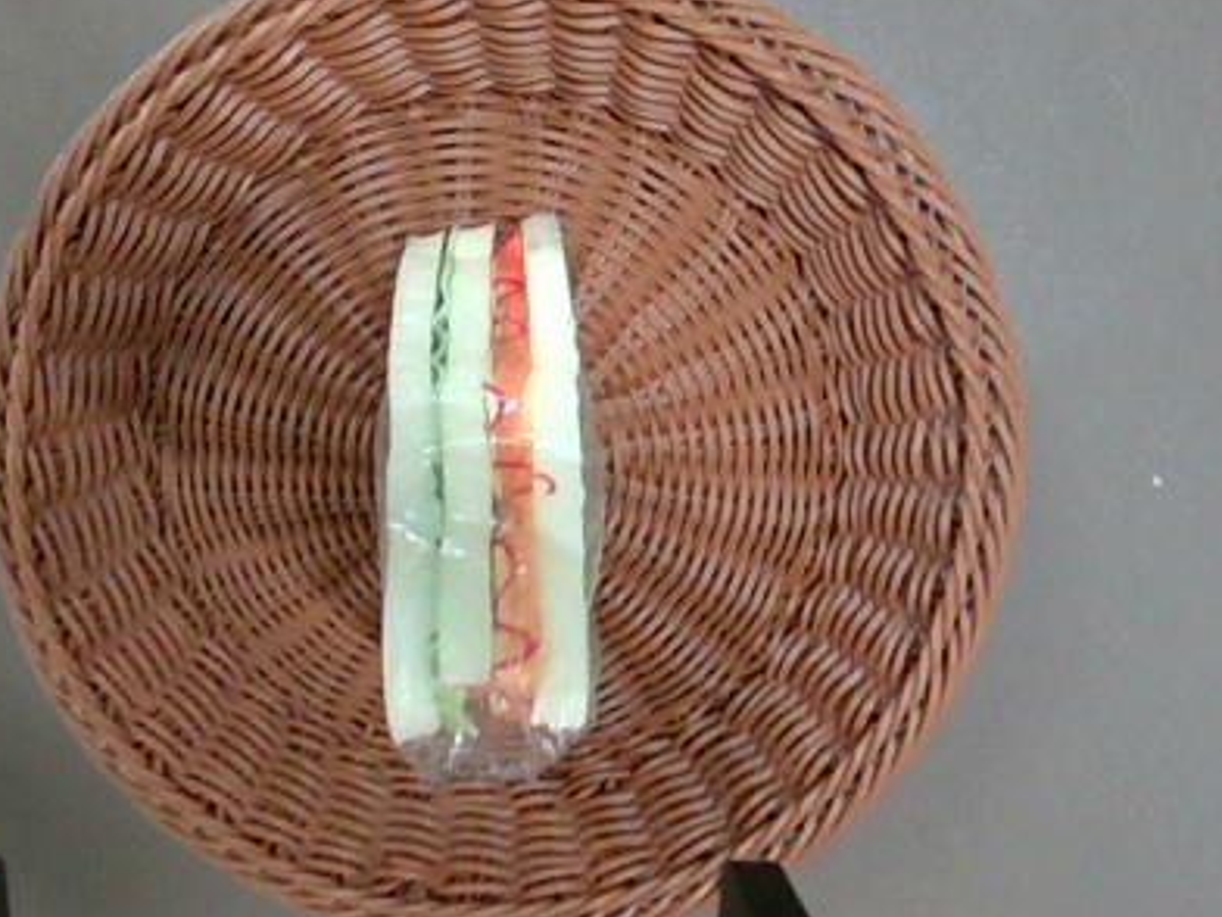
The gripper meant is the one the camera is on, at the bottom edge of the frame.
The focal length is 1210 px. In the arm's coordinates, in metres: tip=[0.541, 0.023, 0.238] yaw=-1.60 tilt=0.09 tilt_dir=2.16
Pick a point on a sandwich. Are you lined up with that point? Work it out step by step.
Sandwich: at (487, 522)
Where the gripper would land: (446, 600)
Gap right in the image: about 0.009 m
Gap up in the image: about 0.015 m
Image right, in the arm's axes = (cos(yaw), sin(yaw)) = (cos(-1.60), sin(-1.60)) = (-0.029, -1.000)
Image up, in the arm's axes = (-sin(yaw), cos(yaw)) = (1.000, -0.029)
Move = gap right * image right + gap up * image up = 0.009 * (-0.029, -1.000) + 0.015 * (1.000, -0.029) = (0.015, -0.009) m
Target = tip + move = (0.541, 0.023) + (0.015, -0.009) = (0.556, 0.014) m
Length of the move = sqrt(0.015^2 + (-0.009)^2) = 0.017 m
Lined up (within 0.02 m)? 0.017 < 0.02, so yes
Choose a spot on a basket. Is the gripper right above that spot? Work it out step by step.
Basket: at (179, 444)
Where the gripper would land: (446, 600)
Gap right in the image: about -0.095 m
Gap up in the image: about 0.018 m
Image right, in the arm's axes = (cos(yaw), sin(yaw)) = (cos(-1.60), sin(-1.60)) = (-0.029, -1.000)
Image up, in the arm's axes = (-sin(yaw), cos(yaw)) = (1.000, -0.029)
Move = gap right * image right + gap up * image up = -0.095 * (-0.029, -1.000) + 0.018 * (1.000, -0.029) = (0.021, 0.094) m
Target = tip + move = (0.541, 0.023) + (0.021, 0.094) = (0.562, 0.117) m
Length of the move = sqrt(0.021^2 + 0.094^2) = 0.096 m
Lined up (within 0.02 m)? 0.096 >= 0.02, so no
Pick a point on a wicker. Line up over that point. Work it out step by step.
Wicker: at (369, 856)
Where the gripper would land: (446, 600)
Gap right in the image: about -0.033 m
Gap up in the image: about -0.110 m
Image right, in the arm's axes = (cos(yaw), sin(yaw)) = (cos(-1.60), sin(-1.60)) = (-0.029, -1.000)
Image up, in the arm's axes = (-sin(yaw), cos(yaw)) = (1.000, -0.029)
Move = gap right * image right + gap up * image up = -0.033 * (-0.029, -1.000) + (-0.110) * (1.000, -0.029) = (-0.109, 0.036) m
Target = tip + move = (0.541, 0.023) + (-0.109, 0.036) = (0.432, 0.059) m
Length of the move = sqrt((-0.109)^2 + 0.036^2) = 0.115 m
Lined up before the move (within 0.02 m)? 0.115 >= 0.02, so no
